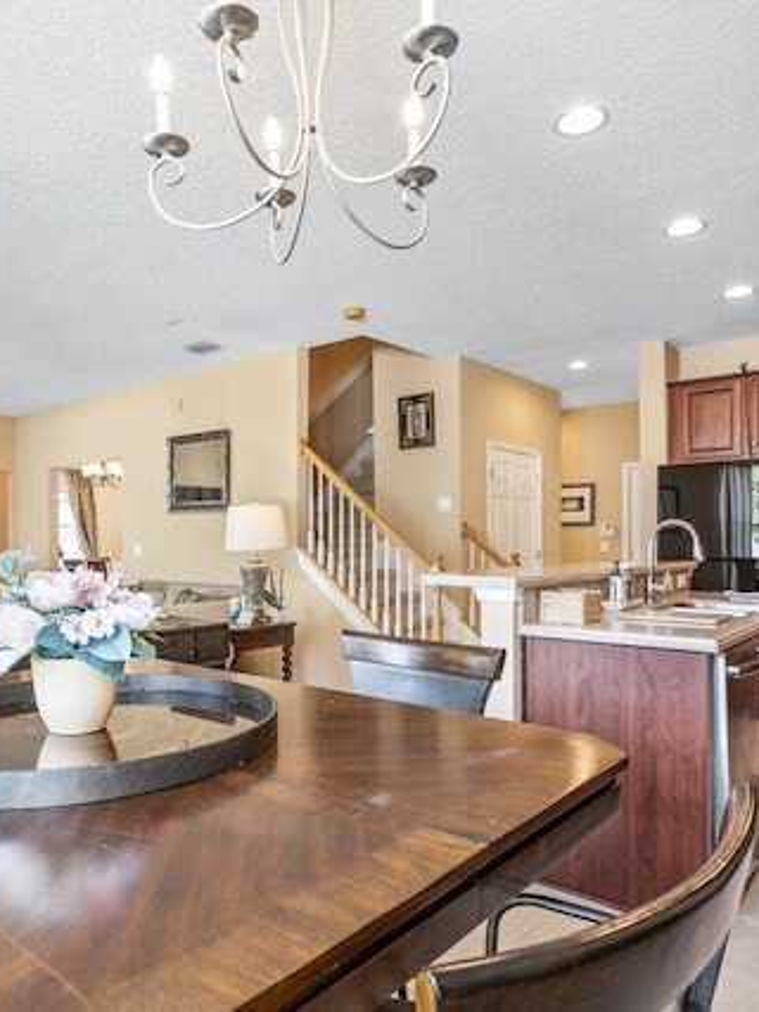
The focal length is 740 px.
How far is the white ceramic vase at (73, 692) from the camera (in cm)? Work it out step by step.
Edges: (32, 691), (117, 691)
Physical size ≈ 15.2 cm
Size in the image = 117 - 32 = 85 px
Distance = focal length * physical size / size in the image = 740 * 15.2 / 85 = 132.3 cm
